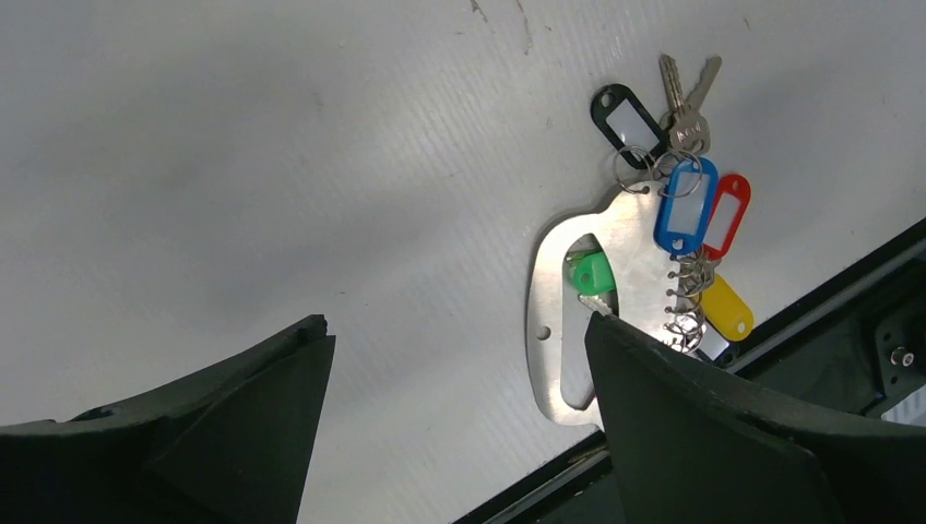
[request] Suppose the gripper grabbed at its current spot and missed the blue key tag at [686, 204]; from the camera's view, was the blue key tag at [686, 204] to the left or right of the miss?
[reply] right
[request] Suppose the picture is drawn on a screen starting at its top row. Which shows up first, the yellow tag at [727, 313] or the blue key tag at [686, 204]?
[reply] the blue key tag
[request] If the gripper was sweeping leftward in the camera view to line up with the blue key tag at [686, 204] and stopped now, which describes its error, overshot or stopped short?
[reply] overshot
